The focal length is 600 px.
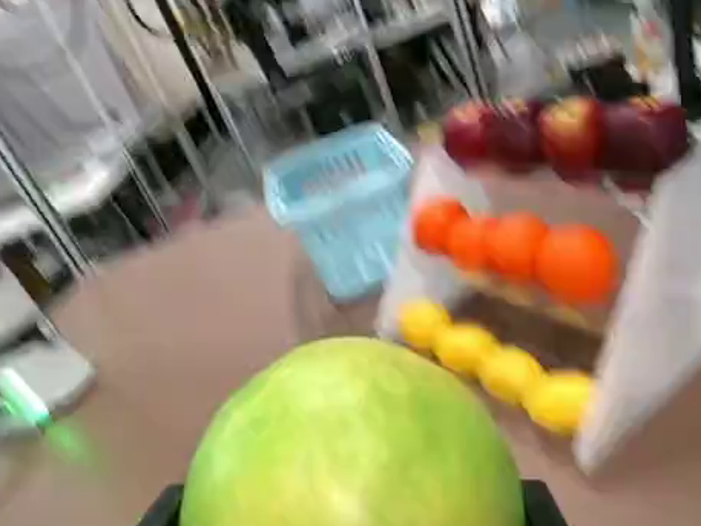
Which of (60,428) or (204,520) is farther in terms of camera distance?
(60,428)

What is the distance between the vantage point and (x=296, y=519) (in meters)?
0.105

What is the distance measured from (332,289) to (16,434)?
0.510 metres

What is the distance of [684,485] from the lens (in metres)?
0.448

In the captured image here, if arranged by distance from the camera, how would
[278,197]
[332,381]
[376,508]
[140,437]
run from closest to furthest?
[376,508]
[332,381]
[140,437]
[278,197]

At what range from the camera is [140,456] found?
0.740 metres

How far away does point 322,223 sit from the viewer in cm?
79.7

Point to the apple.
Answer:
(353, 500)

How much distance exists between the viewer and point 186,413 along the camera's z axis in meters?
0.785

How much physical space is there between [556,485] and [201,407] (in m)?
0.474

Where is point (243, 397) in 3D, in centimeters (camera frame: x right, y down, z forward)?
(-2.4, 3.0, 13.4)

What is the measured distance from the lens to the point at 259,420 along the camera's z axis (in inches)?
4.79

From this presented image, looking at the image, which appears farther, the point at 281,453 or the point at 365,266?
the point at 365,266

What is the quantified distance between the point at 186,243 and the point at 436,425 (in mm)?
1267

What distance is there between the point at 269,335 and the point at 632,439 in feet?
1.745

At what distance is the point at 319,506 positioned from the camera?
0.105 m

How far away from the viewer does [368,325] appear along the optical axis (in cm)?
80.3

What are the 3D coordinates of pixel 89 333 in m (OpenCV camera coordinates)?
(-0.472, 0.129, 1.110)
